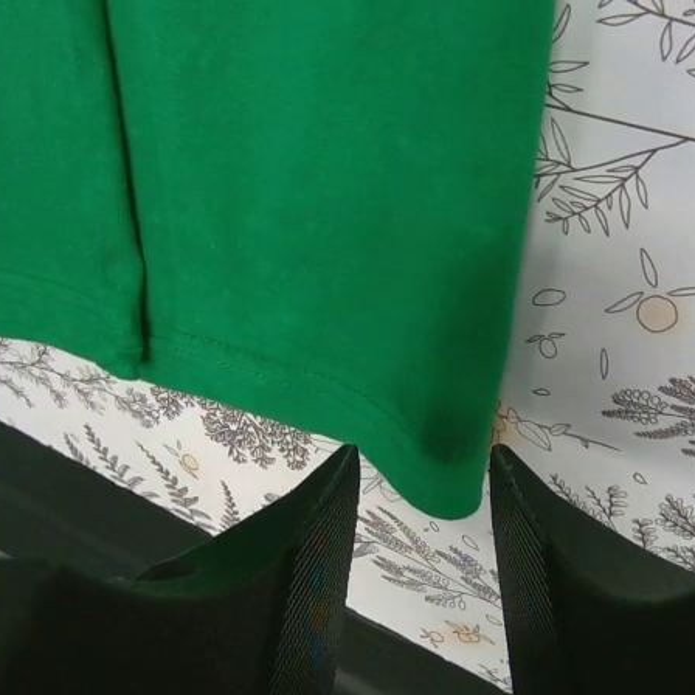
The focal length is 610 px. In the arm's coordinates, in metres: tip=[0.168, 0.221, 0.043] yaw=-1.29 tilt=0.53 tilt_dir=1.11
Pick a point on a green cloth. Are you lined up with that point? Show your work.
Green cloth: at (253, 205)
Where the gripper would land: (455, 412)
Gap right in the picture ~ -0.058 m
Gap up in the picture ~ 0.050 m
Picture right, in the arm's axes = (cos(yaw), sin(yaw)) = (cos(-1.29), sin(-1.29)) = (0.277, -0.961)
Picture up, in the arm's axes = (-sin(yaw), cos(yaw)) = (0.961, 0.277)
Move = gap right * picture right + gap up * picture up = -0.058 * (0.277, -0.961) + 0.050 * (0.961, 0.277) = (0.032, 0.070) m
Goal = tip + move = (0.168, 0.221) + (0.032, 0.070) = (0.200, 0.291) m
Length of the move = sqrt(0.032**2 + 0.070**2) = 0.077 m
Lined up (within 0.02 m)? 0.077 >= 0.02, so no
